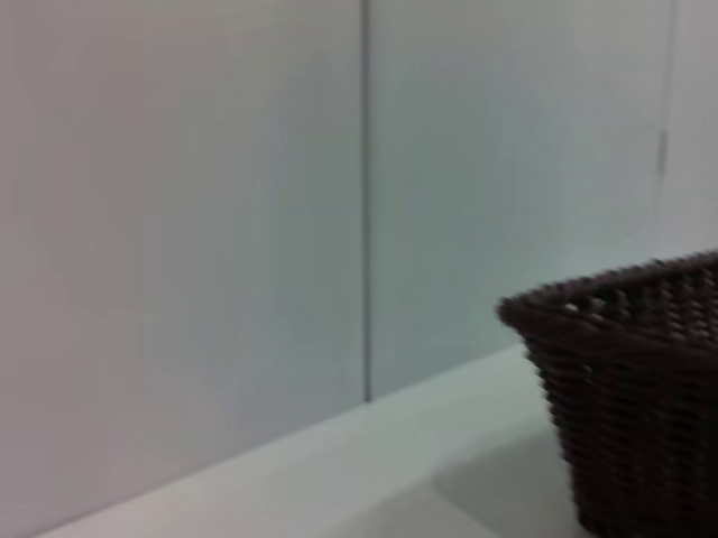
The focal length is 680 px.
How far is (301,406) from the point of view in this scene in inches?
19.66

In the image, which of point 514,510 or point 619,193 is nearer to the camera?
point 514,510

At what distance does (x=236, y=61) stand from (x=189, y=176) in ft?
0.240

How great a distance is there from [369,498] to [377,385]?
12.5cm

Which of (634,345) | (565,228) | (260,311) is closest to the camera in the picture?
(634,345)

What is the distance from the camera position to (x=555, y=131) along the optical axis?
0.596m

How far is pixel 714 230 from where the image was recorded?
827mm

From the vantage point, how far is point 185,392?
1.430 ft

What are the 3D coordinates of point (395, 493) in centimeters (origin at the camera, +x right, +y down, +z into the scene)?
(2.8, 14.1, 43.4)

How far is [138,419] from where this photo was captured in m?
0.419

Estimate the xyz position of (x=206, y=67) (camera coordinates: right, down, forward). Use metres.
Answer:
(-0.082, -0.117, 0.392)

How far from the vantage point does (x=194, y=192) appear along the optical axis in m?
0.406

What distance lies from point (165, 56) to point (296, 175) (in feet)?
0.364

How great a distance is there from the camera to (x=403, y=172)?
50.3 cm

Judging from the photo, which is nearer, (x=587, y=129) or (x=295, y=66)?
(x=295, y=66)

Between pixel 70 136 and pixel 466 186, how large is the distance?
30.4 cm

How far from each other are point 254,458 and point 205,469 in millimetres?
33

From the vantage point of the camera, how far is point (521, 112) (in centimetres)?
56.3

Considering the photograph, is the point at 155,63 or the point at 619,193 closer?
the point at 155,63

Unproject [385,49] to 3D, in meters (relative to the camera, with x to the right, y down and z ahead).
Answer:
(0.023, -0.151, 0.465)

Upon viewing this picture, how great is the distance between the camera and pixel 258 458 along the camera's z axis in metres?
0.471

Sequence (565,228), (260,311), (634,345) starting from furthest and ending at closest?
(565,228), (260,311), (634,345)
